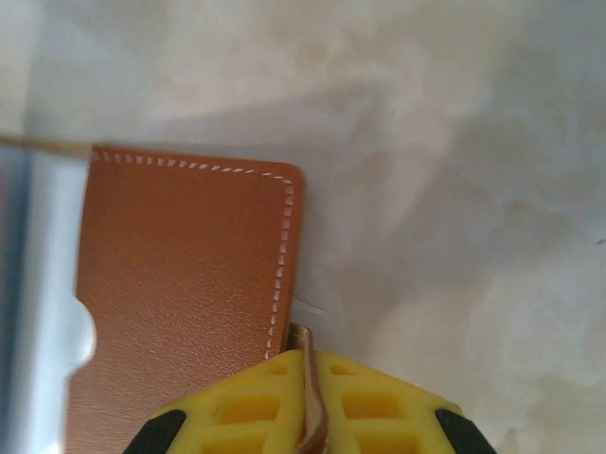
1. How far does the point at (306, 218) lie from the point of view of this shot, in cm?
That's 10.2 cm.
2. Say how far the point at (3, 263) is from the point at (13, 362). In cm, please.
About 2.9 cm apart.
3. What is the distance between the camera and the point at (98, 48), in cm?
The point at (98, 48) sits about 9.9 cm away.
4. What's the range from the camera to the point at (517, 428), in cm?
It's about 10.5 cm away.
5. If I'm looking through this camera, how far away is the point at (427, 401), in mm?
66 mm or so.
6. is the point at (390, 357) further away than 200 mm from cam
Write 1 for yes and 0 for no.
0
